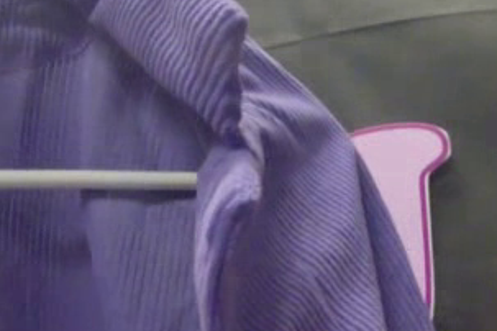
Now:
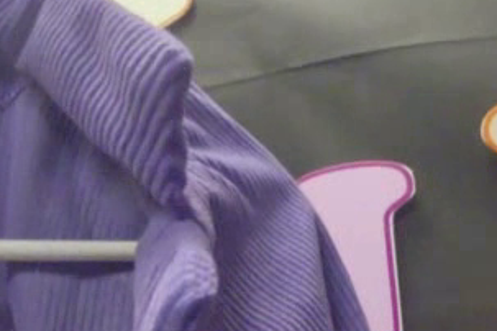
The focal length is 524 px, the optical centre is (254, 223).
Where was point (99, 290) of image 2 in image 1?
[163, 215]
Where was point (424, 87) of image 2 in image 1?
[460, 54]
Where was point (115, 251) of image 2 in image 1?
[178, 180]
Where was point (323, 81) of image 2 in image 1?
[364, 47]
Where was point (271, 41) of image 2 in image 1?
[314, 9]
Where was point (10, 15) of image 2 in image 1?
out of view
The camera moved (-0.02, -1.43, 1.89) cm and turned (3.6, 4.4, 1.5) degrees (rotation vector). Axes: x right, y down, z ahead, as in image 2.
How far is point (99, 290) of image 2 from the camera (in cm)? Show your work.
Match in image 1: (163, 215)
Lens distortion: too large to triangulate
Depth ≈ 15.0 cm
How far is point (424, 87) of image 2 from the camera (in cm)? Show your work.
Match in image 1: (460, 54)
Lens distortion: too large to triangulate
Depth ≈ 46.6 cm
